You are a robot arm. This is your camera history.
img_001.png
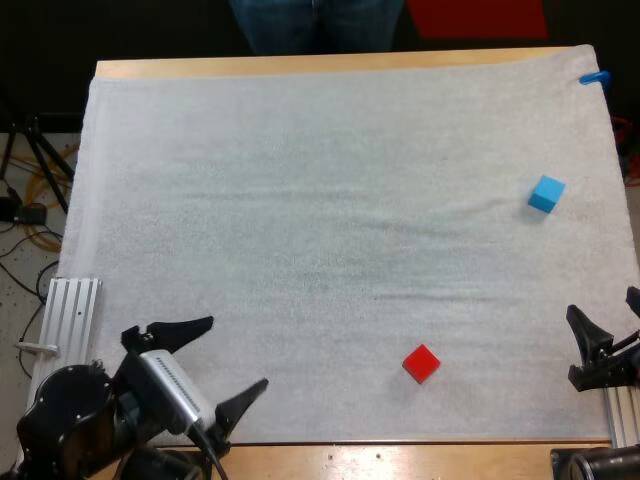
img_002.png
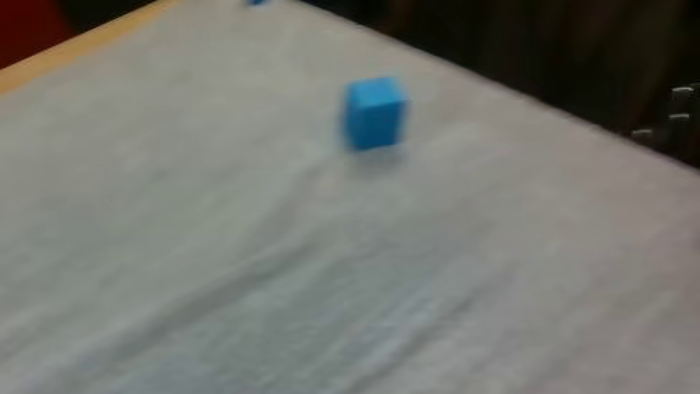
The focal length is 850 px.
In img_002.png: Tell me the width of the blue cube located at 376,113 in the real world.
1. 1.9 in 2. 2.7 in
1
